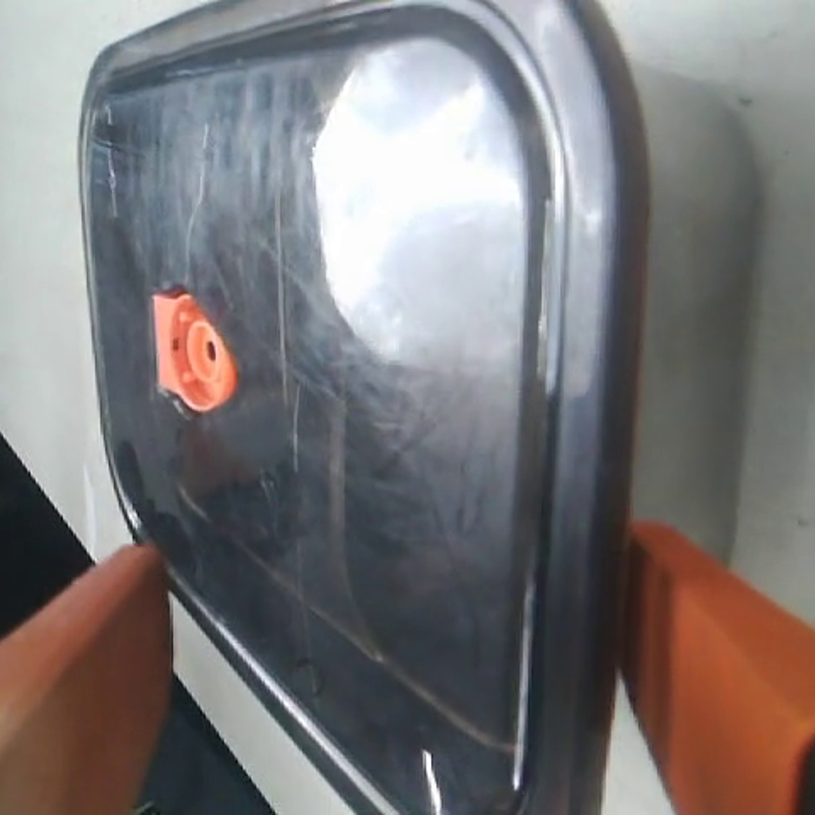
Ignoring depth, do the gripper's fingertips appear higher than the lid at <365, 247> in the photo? no
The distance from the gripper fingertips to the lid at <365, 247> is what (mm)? 60 mm
